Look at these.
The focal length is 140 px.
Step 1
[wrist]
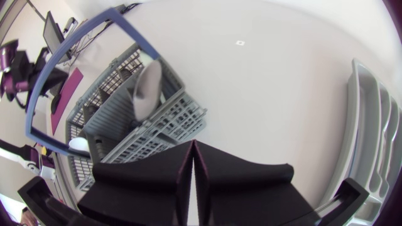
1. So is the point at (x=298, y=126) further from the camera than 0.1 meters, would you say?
yes
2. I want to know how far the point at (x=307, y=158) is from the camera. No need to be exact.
0.16 meters
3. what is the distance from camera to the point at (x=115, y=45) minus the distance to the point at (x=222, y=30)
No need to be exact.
0.17 meters
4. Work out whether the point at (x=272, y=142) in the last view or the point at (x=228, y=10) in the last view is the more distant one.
the point at (x=228, y=10) in the last view
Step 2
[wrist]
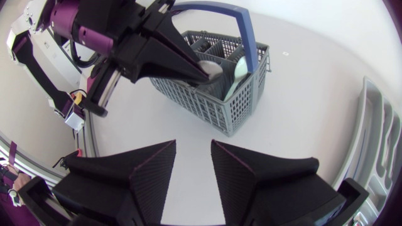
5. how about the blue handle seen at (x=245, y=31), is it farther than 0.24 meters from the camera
no
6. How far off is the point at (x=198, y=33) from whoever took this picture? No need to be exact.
0.31 meters
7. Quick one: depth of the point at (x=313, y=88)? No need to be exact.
0.26 meters
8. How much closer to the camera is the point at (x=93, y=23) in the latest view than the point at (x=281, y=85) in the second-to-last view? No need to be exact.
0.14 meters
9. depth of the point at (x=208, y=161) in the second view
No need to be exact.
0.25 meters
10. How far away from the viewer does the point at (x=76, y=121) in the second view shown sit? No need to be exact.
0.36 meters
